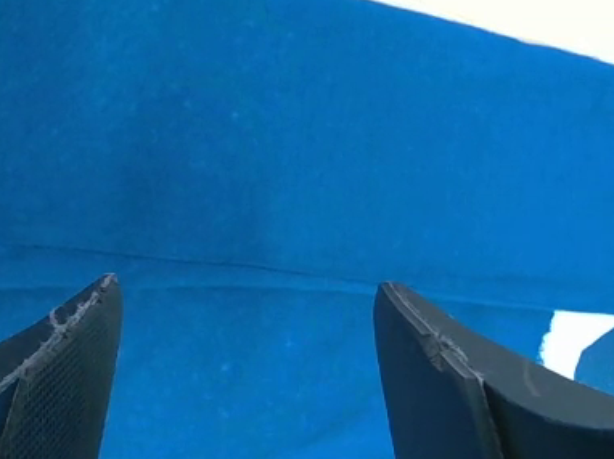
(1) Does point (200, 241) fall at a range of less than 5 inches from the camera? Format: JSON
Solution: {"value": false}
(2) delta depth point (532, 50) vs point (143, 0)? (in inches) Format: JSON
Solution: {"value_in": 2.5}
(3) How far do you reckon point (2, 2) is from point (344, 61)? (in inches) Format: JSON
Solution: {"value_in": 4.8}
(4) Depth estimate for point (357, 392), please. (in inches) Format: JSON
Solution: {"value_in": 10.0}
(5) how much farther is point (609, 101) compared to point (344, 61)
(in inches) Format: JSON
Solution: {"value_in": 2.0}
